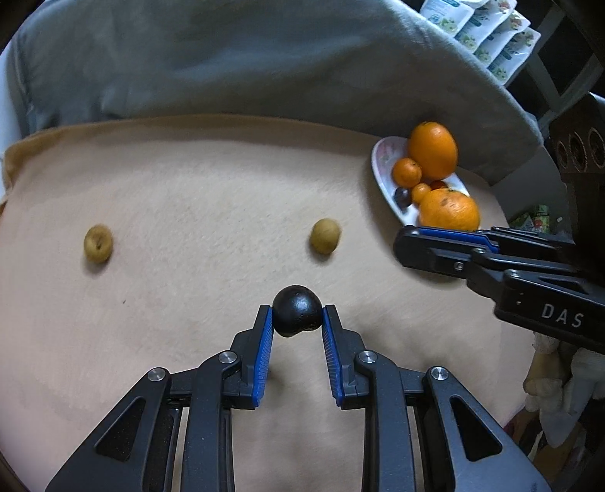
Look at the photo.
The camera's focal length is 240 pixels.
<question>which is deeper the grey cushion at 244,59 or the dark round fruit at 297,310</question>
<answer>The grey cushion.</answer>
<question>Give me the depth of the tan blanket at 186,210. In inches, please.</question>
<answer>7.2 in.</answer>
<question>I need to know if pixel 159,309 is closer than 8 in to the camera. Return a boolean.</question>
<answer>True</answer>
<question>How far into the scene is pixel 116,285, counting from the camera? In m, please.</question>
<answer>0.142 m.</answer>
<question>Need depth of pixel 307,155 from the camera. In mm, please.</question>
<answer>244 mm.</answer>
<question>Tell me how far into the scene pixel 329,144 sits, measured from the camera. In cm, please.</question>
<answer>26.1 cm.</answer>
